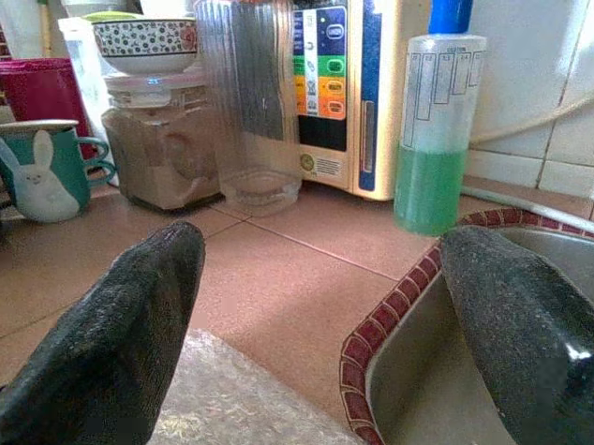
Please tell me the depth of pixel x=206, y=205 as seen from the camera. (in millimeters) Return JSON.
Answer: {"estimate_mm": 430}
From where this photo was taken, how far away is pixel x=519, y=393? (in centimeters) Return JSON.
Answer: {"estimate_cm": 6.9}
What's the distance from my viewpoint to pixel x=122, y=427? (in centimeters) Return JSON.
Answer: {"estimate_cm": 6.1}
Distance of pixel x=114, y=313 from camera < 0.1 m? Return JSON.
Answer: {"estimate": true}
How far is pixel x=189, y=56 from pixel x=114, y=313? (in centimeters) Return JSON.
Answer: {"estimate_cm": 36.8}
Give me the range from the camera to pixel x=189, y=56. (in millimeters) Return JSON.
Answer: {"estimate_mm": 371}
